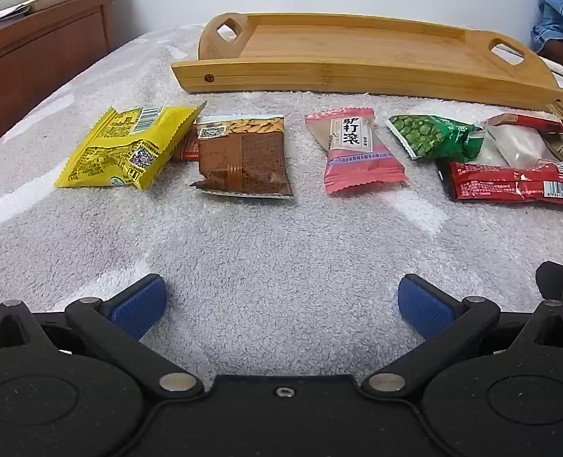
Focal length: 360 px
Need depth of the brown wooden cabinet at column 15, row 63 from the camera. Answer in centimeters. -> 33.6
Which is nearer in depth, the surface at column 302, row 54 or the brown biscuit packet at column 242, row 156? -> brown biscuit packet at column 242, row 156
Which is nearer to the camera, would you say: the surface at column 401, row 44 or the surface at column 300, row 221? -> surface at column 300, row 221
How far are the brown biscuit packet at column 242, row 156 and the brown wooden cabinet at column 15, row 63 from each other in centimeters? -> 40.6
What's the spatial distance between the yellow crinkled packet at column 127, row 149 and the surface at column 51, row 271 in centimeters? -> 8.1
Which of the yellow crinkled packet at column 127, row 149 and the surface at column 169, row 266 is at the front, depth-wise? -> surface at column 169, row 266
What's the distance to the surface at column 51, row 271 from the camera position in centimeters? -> 15.8
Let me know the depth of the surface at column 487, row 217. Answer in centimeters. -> 17.6
